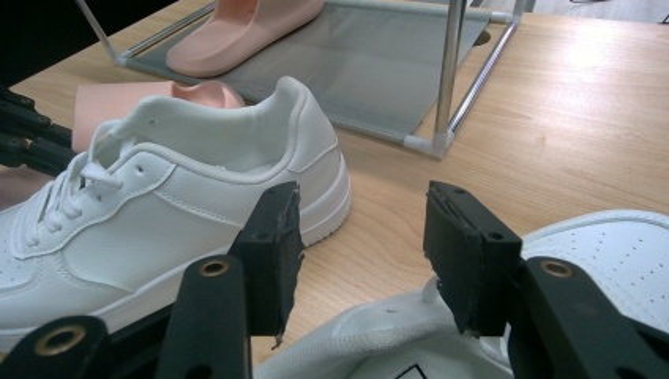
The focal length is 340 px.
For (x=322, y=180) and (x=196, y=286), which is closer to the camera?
(x=196, y=286)

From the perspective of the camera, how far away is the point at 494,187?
259 mm

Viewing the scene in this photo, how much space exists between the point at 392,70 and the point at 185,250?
0.939 ft

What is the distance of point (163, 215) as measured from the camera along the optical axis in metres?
0.186

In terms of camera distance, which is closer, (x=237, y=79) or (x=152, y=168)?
(x=152, y=168)

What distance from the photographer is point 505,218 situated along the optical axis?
240 millimetres

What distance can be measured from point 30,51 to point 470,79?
81.9 centimetres

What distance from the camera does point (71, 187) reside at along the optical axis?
19.8cm

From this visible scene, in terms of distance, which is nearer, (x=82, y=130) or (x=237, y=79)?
(x=82, y=130)

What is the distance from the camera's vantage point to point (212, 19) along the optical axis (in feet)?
1.521

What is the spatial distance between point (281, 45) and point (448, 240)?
43.0 cm

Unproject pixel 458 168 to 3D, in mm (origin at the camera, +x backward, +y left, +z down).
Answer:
(-276, -101, -18)

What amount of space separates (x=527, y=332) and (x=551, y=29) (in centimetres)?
44.5

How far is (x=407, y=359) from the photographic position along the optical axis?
13.4 centimetres

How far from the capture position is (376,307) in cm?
11.2

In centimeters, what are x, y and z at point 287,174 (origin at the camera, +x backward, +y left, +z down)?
(-19.7, 2.6, -0.9)

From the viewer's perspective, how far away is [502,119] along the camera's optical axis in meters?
0.307
